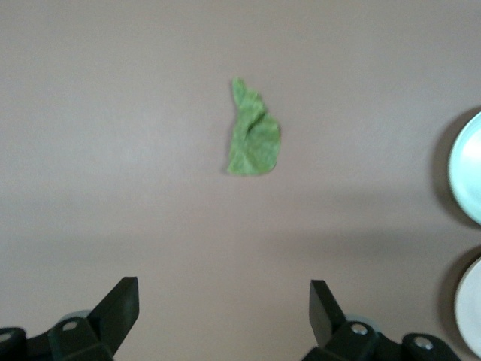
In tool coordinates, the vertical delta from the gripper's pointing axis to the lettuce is 104 mm up.
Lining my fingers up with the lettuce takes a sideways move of 28 mm right.
